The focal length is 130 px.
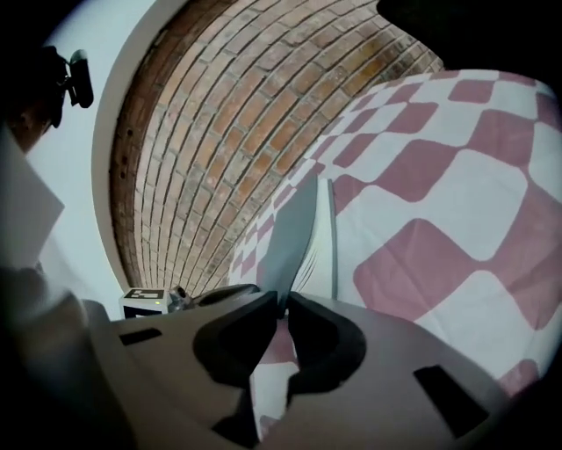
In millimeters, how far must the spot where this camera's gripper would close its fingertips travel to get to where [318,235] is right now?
84

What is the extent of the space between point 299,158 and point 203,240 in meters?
0.538

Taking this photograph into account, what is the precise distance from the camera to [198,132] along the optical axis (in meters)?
0.327

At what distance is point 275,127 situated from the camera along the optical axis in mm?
350

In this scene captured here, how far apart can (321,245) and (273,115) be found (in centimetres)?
39.9

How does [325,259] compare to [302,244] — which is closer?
[325,259]

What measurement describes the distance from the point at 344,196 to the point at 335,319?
15.7cm

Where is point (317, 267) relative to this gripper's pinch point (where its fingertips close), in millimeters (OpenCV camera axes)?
(46, -5, 38)

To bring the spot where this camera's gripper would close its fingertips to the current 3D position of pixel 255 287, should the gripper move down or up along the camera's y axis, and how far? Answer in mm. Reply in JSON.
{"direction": "down", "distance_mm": 47}

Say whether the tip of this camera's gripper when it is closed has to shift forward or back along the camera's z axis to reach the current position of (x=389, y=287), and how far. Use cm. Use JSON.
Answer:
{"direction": "back", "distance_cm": 2.4}

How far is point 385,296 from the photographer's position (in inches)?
3.21

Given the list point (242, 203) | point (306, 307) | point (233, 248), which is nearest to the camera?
point (306, 307)

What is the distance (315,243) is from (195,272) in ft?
2.720

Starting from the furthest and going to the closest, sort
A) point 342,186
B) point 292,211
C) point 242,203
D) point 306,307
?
point 242,203, point 292,211, point 342,186, point 306,307

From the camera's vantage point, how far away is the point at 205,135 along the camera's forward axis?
0.337 m

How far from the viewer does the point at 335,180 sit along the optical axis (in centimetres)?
20.9

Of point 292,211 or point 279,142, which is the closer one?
point 292,211

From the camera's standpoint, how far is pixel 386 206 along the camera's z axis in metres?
0.114

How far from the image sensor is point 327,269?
0.449ft

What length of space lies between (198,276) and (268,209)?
26.51 inches

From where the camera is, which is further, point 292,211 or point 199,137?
point 199,137

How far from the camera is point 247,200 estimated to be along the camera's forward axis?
47.9 centimetres

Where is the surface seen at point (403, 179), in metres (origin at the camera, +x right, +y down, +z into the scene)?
(0.127, -0.048, 0.107)

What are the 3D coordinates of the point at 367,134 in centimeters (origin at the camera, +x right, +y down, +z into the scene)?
(15.0, -16.0, 18.5)

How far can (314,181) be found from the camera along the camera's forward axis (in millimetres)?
244

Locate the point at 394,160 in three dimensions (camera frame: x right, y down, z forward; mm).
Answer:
(136, -79, 123)

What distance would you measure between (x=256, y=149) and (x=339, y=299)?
433mm
